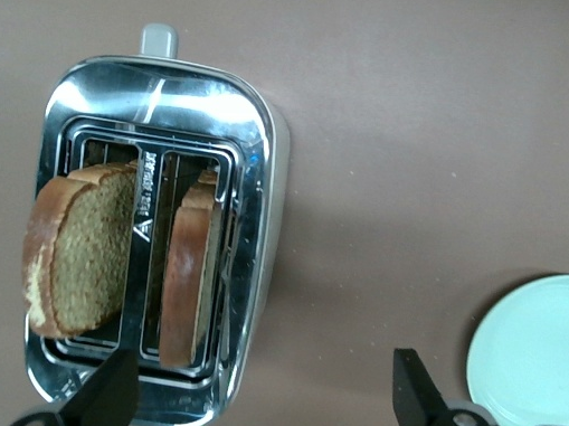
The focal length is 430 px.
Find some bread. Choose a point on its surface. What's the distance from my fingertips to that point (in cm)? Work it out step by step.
Where the fingertips would meet: pixel (267, 357), depth ≈ 16.4 cm
Bread: pixel (78, 236), depth ≈ 25.5 cm
Forward = object depth - fingertip depth = 25.5 - 16.4 = 9.1 cm
Right of the fingertips ≈ -11.7 cm
Down from the fingertips ≈ -3.7 cm
Straight-line distance = √(forward² + right² + down²) = √(9.1² + (-11.7)² + (-3.7)²) = 15.3 cm
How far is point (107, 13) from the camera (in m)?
0.445
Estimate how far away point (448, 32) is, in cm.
43.3
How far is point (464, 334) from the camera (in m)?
0.467
